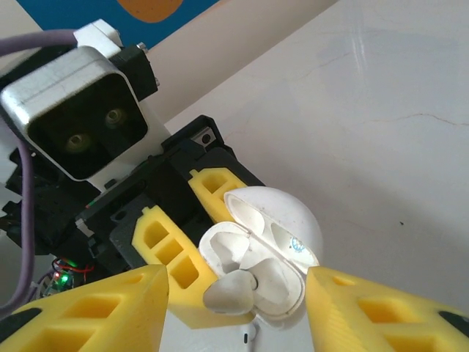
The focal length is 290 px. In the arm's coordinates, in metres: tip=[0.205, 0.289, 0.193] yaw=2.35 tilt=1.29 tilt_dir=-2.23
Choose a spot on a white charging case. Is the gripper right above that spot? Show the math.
White charging case: at (272, 281)
Spot straight below the gripper: (241, 284)
Offset right in the picture ≈ 0.008 m
Offset up in the picture ≈ 0.004 m
Picture right, in the arm's axes = (cos(yaw), sin(yaw)) = (cos(2.35), sin(2.35)) = (-0.703, 0.711)
Picture up, in the arm's axes = (-sin(yaw), cos(yaw)) = (-0.711, -0.703)
Move = offset right · picture right + offset up · picture up = 0.008 · (-0.703, 0.711) + 0.004 · (-0.711, -0.703) = (-0.008, 0.003) m
Target = tip + move = (0.205, 0.289) + (-0.008, 0.003) = (0.197, 0.292) m
Length of the move = √((-0.008)² + 0.003²) = 0.009 m
Lined up (within 0.02 m)? 0.009 < 0.02, so yes
